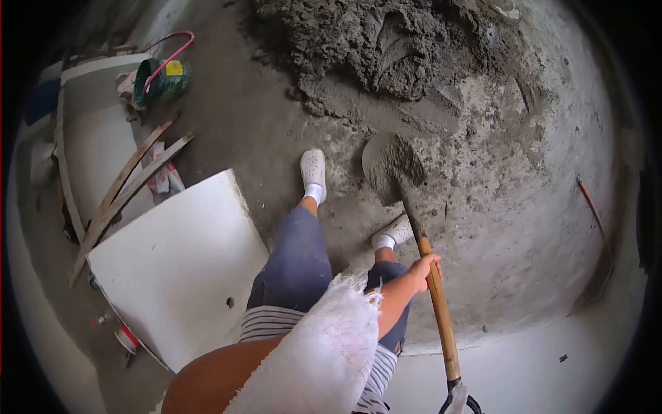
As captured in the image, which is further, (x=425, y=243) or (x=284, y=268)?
(x=425, y=243)

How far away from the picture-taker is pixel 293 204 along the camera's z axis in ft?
3.678

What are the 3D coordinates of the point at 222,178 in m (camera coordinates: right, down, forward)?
(-0.579, -0.222, 1.014)

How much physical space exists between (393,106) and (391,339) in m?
0.809

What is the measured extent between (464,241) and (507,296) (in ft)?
2.053

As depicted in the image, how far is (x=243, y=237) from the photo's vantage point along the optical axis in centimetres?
109.7

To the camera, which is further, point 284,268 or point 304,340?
point 284,268

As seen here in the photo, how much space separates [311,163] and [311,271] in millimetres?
516

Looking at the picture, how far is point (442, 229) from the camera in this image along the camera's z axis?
2.973 ft

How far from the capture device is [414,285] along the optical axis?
45.9 centimetres

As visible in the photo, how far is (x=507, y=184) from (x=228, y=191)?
54.74 inches

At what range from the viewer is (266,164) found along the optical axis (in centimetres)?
105.6

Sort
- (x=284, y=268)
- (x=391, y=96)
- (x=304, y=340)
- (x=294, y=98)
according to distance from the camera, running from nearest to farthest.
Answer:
(x=304, y=340) < (x=284, y=268) < (x=391, y=96) < (x=294, y=98)

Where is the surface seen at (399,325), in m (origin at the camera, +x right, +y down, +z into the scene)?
(0.183, 0.280, 0.496)

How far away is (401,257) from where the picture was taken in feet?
3.343

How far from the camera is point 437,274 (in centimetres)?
49.6

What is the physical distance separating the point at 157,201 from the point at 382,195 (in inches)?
77.93

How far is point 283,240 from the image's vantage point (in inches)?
21.55

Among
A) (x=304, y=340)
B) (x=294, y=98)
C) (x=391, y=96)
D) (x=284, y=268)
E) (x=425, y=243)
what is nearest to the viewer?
(x=304, y=340)

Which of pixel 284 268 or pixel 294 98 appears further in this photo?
pixel 294 98

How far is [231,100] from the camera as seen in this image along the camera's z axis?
91.6cm

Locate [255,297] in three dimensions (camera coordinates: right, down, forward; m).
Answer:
(-0.187, 0.191, 0.476)

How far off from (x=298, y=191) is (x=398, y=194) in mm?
539
